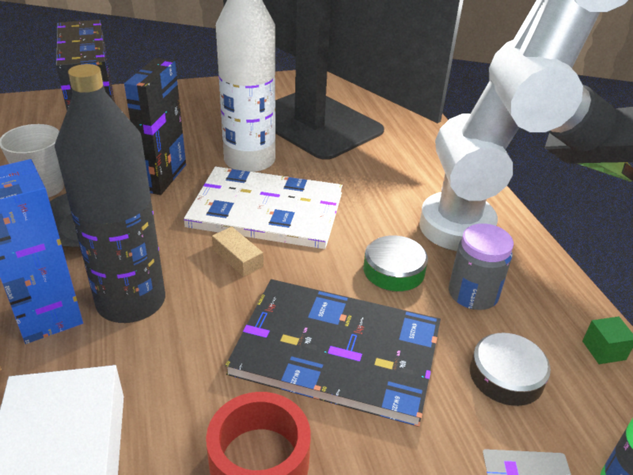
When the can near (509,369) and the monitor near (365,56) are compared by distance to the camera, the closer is the can.
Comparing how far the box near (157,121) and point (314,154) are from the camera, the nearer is the box near (157,121).
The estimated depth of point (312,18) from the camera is 103.3 centimeters.
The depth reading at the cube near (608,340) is 73.7 centimeters.
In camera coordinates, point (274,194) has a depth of 97.7 centimeters.
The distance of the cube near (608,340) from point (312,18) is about 66.3 centimeters.
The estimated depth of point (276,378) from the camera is 70.0 centimeters.
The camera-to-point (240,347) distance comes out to 73.4 centimeters.
